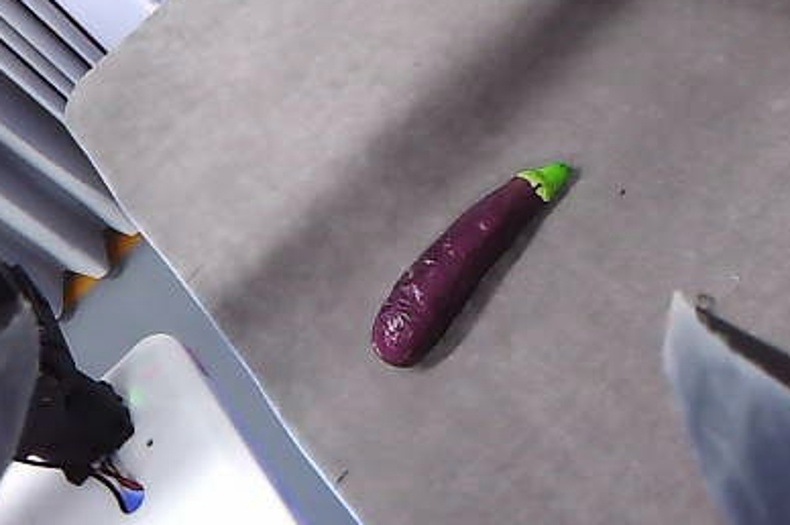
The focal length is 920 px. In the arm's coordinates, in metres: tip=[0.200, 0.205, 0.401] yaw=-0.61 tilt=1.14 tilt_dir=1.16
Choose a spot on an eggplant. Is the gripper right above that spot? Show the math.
Eggplant: pixel (461, 261)
Going straight down, the gripper lands: below the image
Offset right in the image ≈ -0.079 m
Offset up in the image ≈ 0.251 m
Image right, in the arm's axes = (cos(yaw), sin(yaw)) = (cos(-0.61), sin(-0.61)) = (0.820, -0.573)
Image up, in the arm's axes = (-sin(yaw), cos(yaw)) = (0.573, 0.820)
Move = offset right × image right + offset up × image up = -0.079 × (0.820, -0.573) + 0.251 × (0.573, 0.820) = (0.079, 0.251) m
New position = tip + move = (0.200, 0.205) + (0.079, 0.251) = (0.279, 0.456) m
Distance to move = √(0.079² + 0.251²) = 0.263 m
Lined up (within 0.02 m)? 0.263 ≥ 0.02, so no
